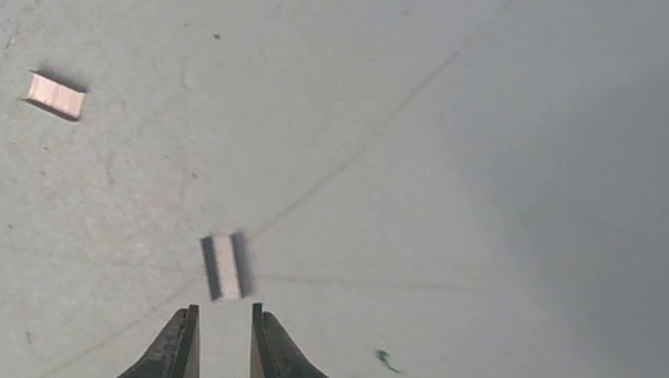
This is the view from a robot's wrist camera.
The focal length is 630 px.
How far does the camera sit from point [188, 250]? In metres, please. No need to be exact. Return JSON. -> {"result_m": 0.25}
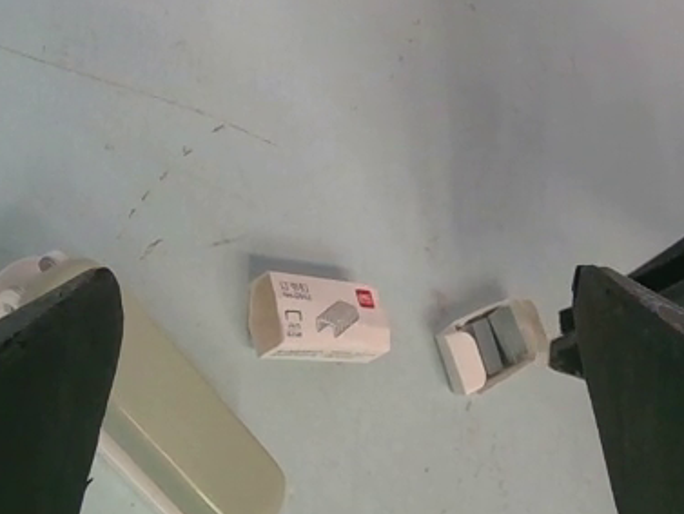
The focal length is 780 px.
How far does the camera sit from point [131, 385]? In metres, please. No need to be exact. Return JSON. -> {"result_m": 0.23}
